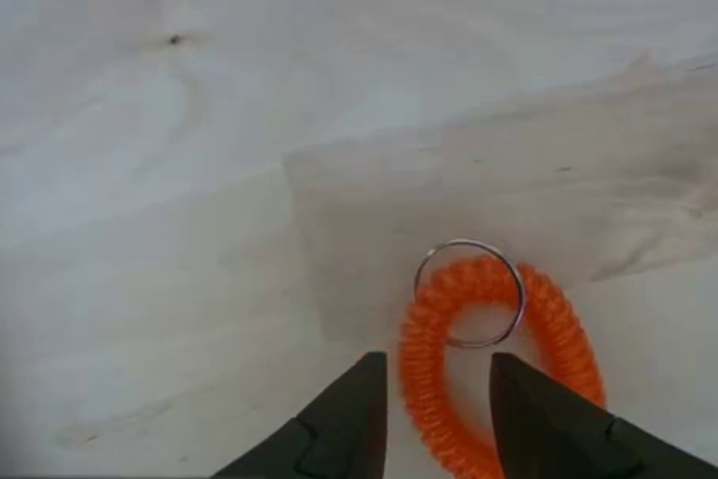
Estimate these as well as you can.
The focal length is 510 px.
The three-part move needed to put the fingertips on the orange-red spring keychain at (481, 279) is 0.4 inches to the right, 0.7 inches up and 0.5 inches forward.
